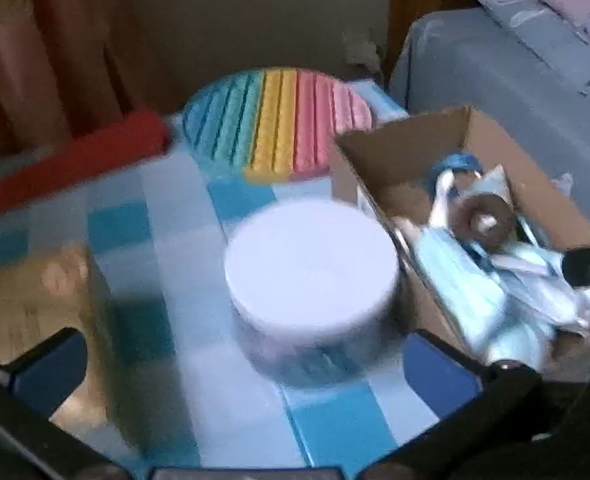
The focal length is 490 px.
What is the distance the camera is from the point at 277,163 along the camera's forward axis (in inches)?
16.84

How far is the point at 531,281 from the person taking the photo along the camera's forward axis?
0.27 m

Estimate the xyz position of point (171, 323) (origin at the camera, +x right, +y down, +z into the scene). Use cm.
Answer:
(-8.2, 5.7, 32.0)

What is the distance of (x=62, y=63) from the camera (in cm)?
55.2

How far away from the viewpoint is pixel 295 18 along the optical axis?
1.13 meters

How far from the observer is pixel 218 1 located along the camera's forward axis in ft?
3.41

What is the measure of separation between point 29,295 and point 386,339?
8.61 inches

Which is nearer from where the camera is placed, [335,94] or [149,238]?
[149,238]

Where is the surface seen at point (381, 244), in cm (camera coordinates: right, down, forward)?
(4.9, 0.3, 27.5)

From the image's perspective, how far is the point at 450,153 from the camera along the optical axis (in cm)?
40.4

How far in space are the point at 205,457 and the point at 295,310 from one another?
10.1 centimetres

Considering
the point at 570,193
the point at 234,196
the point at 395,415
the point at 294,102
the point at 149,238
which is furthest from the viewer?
the point at 570,193

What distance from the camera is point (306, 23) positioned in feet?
3.76

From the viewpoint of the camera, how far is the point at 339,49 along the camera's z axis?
1224mm

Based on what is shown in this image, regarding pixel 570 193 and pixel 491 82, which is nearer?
pixel 570 193

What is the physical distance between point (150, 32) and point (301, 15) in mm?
374

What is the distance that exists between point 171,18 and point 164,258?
87.0cm

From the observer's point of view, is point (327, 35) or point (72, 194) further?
point (327, 35)

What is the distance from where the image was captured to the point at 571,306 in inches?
10.29

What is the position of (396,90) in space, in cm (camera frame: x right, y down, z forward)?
(24.9, -35.3, 112.2)

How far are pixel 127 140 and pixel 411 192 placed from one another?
0.27 meters

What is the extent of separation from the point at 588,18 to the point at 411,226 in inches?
30.48

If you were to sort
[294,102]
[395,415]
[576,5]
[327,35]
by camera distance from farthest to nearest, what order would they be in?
[327,35], [576,5], [294,102], [395,415]
